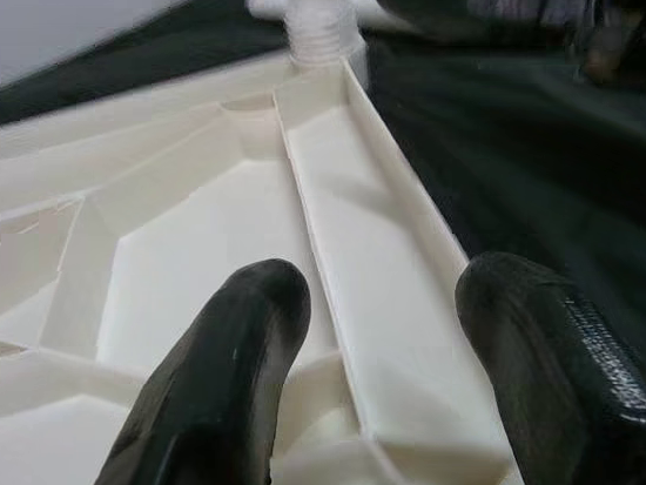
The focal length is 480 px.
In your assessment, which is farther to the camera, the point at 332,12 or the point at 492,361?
the point at 332,12

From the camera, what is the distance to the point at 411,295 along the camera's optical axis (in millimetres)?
163

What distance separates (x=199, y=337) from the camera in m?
0.069

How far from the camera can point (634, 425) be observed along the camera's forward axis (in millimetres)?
53

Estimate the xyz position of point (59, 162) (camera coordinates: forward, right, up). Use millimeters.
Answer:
(261, -141, 43)

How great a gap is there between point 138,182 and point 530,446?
224 millimetres

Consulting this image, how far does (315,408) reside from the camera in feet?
0.460

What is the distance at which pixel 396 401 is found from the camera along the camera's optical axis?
0.430ft

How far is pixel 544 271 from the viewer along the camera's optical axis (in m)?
0.077

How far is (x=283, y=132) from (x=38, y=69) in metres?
0.251

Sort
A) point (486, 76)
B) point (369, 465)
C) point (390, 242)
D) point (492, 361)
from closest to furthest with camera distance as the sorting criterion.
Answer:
point (492, 361) < point (369, 465) < point (390, 242) < point (486, 76)

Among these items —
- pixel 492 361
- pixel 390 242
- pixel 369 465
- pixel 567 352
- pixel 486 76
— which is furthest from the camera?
pixel 486 76

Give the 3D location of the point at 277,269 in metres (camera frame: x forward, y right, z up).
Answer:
(0.090, -0.008, -0.005)

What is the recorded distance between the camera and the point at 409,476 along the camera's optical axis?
0.389 feet

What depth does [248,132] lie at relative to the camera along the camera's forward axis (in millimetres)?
271

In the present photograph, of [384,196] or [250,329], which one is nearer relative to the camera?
[250,329]

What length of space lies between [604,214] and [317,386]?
13.7cm

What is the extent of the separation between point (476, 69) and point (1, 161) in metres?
0.275

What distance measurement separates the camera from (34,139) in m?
0.275

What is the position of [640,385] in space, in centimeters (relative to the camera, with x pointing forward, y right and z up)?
(5.5, 3.8, -1.7)

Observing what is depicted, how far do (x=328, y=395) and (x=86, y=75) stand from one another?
34.6 cm

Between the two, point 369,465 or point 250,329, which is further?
point 369,465

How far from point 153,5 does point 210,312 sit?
0.449 m
